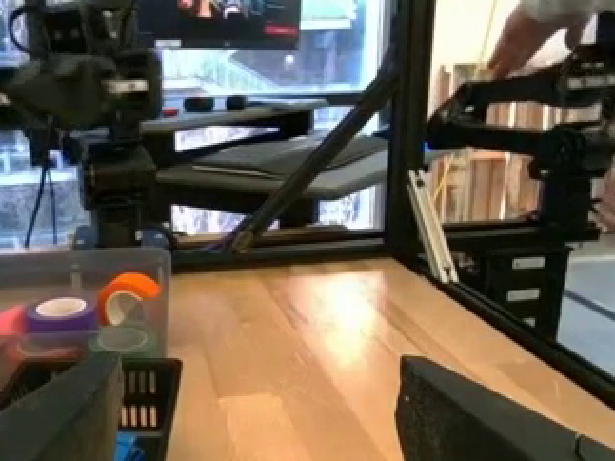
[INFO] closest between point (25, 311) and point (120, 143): point (25, 311)
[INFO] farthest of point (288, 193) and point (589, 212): point (589, 212)
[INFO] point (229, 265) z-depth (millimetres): 773
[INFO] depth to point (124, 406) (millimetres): 410
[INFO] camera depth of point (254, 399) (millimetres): 470
